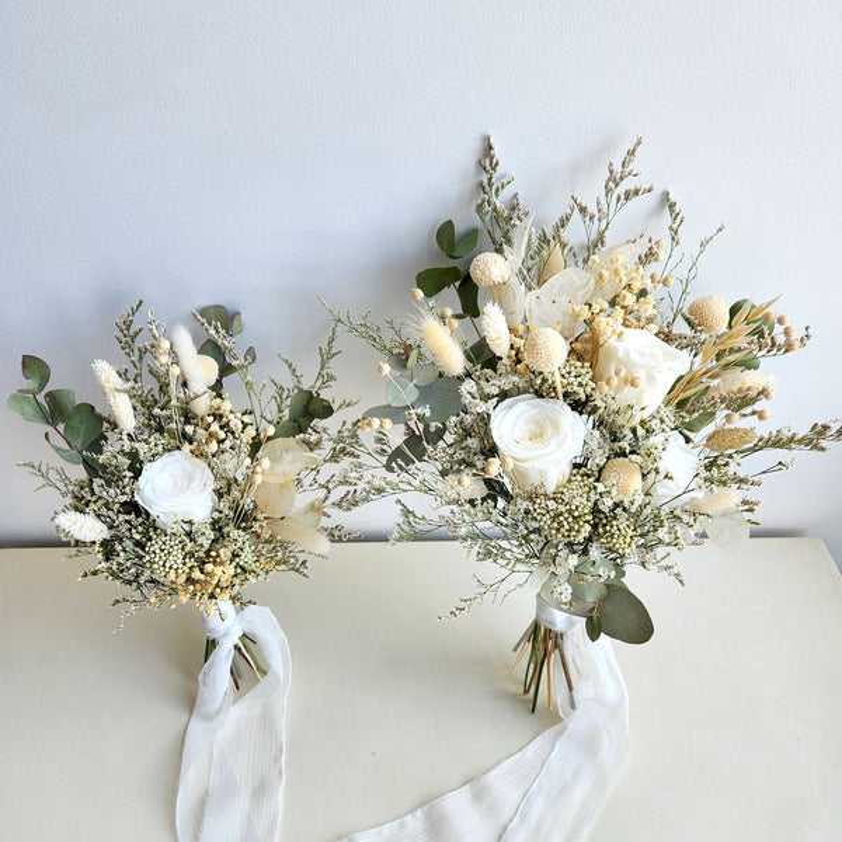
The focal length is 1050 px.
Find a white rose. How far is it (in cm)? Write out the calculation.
Position in the image: (538, 439)
Edge pixels: (511, 397), (563, 483)
Size in the image = sqrt((563 - 511)^2 + (483 - 397)^2) = 100 px
Actual size ≈ 6.3 cm
Distance from the camera = focal length * actual size / size in the image = 1050 * 6.3 / 100 = 66.2 cm
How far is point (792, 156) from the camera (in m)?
0.732
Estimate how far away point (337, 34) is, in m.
0.679
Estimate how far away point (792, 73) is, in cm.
69.7
